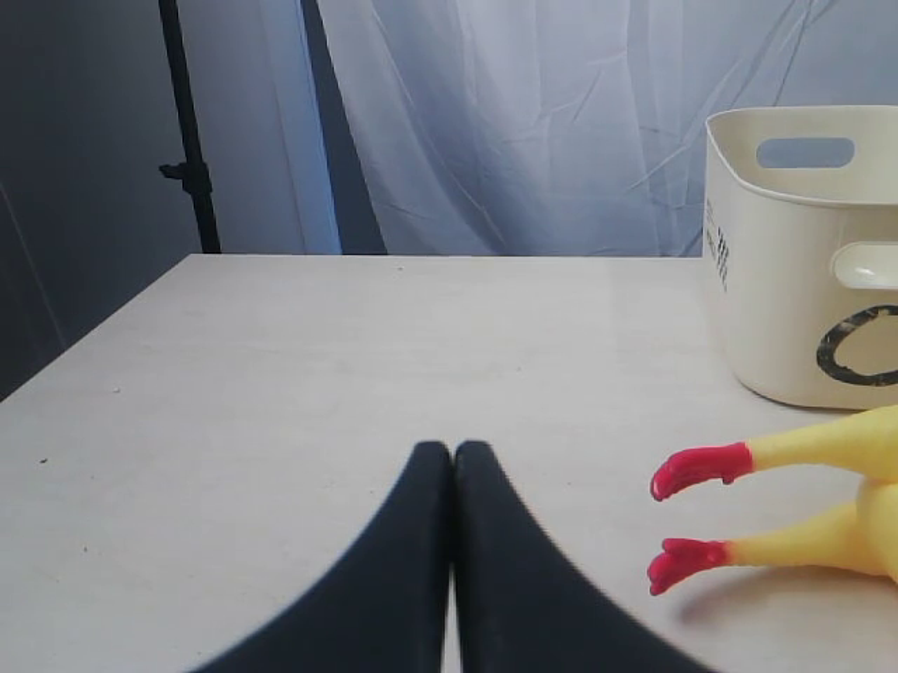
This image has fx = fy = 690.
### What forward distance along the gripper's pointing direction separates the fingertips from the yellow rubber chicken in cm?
15.9 cm

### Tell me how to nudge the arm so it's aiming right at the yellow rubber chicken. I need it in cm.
Right by 18.2 cm, down by 13.8 cm

